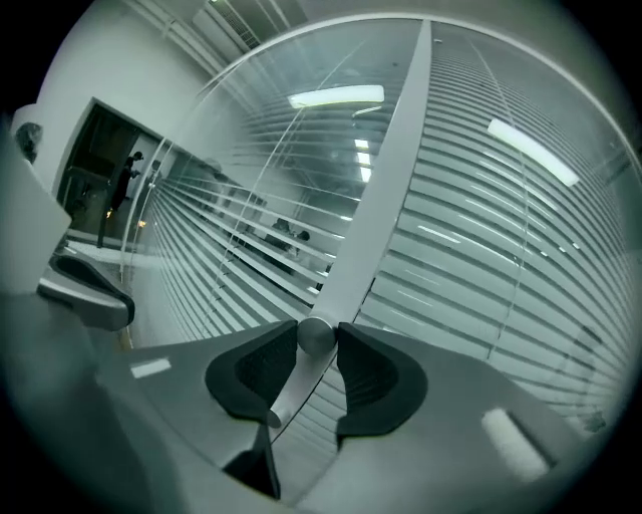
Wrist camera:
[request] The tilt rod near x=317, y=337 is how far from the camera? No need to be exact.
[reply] around 108 mm
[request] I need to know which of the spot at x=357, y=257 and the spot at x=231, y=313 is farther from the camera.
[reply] the spot at x=231, y=313
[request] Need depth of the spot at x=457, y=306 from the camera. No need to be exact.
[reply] around 88 mm
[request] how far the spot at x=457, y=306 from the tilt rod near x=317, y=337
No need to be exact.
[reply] around 111 mm
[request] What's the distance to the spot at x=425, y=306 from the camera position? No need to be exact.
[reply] around 97 mm
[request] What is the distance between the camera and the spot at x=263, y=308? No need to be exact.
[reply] around 173 mm
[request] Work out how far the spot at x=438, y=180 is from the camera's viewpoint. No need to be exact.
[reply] around 104 mm
